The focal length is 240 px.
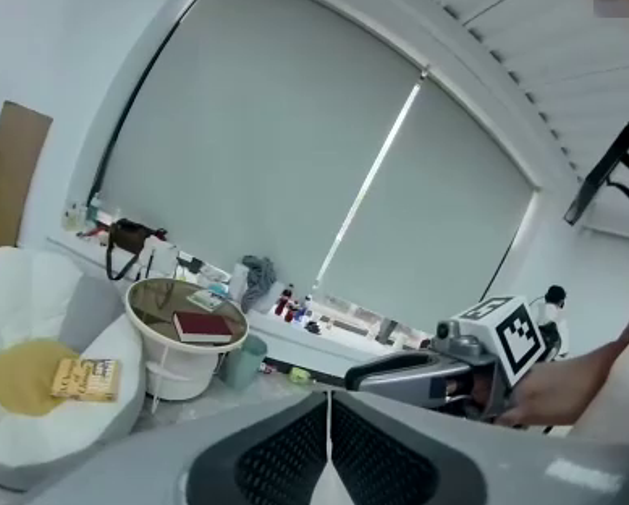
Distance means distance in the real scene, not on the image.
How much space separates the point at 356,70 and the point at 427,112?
24.93 inches

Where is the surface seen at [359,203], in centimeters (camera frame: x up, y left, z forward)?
(35.8, -32.1, 172.0)

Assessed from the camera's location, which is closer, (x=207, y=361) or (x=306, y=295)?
(x=207, y=361)

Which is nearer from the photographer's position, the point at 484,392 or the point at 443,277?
the point at 484,392

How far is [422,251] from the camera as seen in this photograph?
1.880m

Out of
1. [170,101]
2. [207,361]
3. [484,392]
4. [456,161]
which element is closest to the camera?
[484,392]

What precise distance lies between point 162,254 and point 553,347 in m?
2.645

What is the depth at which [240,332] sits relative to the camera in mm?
1116

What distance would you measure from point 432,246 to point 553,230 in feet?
5.206

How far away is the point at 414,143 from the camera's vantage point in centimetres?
170.7

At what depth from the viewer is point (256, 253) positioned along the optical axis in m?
1.657

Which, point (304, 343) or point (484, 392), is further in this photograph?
point (304, 343)

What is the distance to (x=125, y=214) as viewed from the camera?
1.470 m

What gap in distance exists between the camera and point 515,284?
1918 mm

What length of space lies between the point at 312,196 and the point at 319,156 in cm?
28.0

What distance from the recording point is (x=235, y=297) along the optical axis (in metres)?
1.525

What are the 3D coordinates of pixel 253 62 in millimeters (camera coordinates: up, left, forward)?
(1294, 435, 1443)

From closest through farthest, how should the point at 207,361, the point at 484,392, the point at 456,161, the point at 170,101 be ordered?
the point at 484,392 → the point at 207,361 → the point at 170,101 → the point at 456,161

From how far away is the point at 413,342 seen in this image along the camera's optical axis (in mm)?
2014

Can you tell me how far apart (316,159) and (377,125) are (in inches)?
20.70

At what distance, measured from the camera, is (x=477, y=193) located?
1878 millimetres

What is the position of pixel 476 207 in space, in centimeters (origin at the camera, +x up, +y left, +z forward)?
(42.2, -142.7, 189.9)

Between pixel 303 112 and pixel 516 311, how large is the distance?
1.724m
